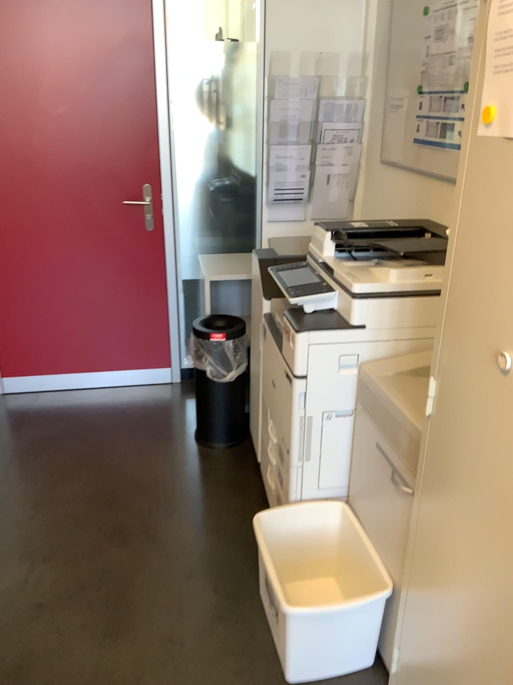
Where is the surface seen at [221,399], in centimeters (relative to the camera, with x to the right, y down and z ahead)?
(-16, 30, 265)

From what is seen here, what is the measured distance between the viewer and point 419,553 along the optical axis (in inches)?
53.5

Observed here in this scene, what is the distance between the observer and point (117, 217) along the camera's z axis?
9.82 ft

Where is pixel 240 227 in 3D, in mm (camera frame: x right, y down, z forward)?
(-85, -611, 3240)

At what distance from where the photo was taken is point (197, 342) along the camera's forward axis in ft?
8.82

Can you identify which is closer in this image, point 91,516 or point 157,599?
point 157,599

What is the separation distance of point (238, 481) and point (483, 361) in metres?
1.69

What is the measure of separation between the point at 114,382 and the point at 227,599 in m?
1.72

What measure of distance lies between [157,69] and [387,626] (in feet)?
8.36

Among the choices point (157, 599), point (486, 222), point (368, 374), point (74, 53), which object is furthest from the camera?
point (74, 53)

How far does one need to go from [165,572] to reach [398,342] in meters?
1.14

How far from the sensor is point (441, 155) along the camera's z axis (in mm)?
2141

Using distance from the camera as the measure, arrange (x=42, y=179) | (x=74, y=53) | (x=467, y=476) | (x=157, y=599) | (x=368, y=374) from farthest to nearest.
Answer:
1. (x=42, y=179)
2. (x=74, y=53)
3. (x=157, y=599)
4. (x=368, y=374)
5. (x=467, y=476)

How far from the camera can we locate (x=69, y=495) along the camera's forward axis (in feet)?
7.84

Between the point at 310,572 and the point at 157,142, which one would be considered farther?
the point at 157,142

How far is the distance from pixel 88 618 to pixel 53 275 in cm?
182

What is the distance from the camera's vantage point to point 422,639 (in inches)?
54.0

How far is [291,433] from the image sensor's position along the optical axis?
1.83 m

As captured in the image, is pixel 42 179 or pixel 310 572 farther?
pixel 42 179

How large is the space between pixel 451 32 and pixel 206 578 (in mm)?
2094

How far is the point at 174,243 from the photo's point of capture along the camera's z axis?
124 inches

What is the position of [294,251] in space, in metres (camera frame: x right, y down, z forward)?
(0.16, -0.34, 2.30)

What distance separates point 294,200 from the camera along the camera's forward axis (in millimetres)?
3061
